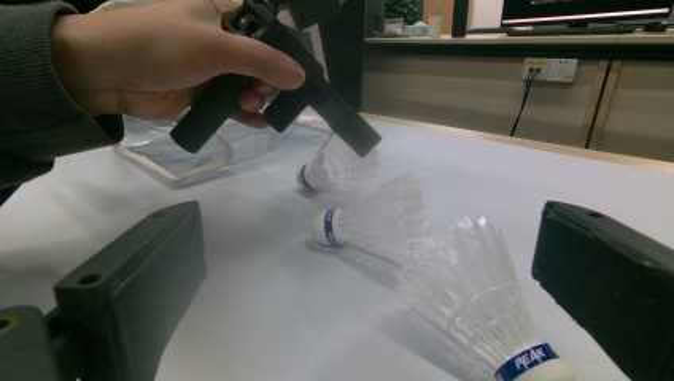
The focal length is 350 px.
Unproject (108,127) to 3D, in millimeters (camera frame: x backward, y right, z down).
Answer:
(-224, -149, -40)

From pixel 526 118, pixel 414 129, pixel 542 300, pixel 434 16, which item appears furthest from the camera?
pixel 434 16

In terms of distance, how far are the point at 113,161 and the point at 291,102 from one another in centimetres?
31.0

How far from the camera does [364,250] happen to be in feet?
0.76

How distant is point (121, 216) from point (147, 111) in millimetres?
130

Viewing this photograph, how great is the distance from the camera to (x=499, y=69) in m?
1.42

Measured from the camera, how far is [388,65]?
1.75 metres

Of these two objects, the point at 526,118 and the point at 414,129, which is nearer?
the point at 414,129

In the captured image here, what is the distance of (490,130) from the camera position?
1.53 meters

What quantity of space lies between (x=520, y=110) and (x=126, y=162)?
1458 millimetres

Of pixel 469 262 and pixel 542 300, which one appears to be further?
pixel 542 300

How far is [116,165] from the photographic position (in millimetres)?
421

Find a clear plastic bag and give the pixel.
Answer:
(197,156)

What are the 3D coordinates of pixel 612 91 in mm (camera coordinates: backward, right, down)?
(-1214, 979, -350)

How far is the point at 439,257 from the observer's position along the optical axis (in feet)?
0.53

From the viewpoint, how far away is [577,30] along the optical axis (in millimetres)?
1402

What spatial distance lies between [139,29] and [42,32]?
0.04m

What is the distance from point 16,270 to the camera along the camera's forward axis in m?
0.24
